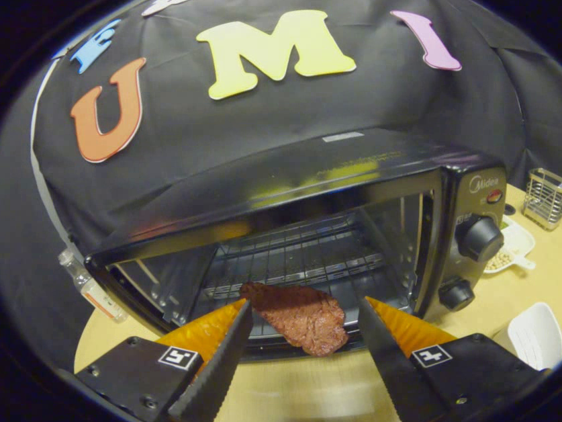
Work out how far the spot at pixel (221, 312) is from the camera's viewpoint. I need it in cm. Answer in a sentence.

The camera is 12cm from the spot at pixel (221, 312).

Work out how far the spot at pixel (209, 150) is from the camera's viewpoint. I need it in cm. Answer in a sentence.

The camera is 46cm from the spot at pixel (209, 150).

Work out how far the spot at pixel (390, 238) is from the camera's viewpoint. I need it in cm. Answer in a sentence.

The camera is 21cm from the spot at pixel (390, 238).

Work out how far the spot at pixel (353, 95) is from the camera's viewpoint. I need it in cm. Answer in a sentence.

The camera is 41cm from the spot at pixel (353, 95).

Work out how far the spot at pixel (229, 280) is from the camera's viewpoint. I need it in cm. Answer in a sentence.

The camera is 27cm from the spot at pixel (229, 280).

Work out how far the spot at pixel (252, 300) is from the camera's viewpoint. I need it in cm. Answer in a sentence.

The camera is 20cm from the spot at pixel (252, 300).

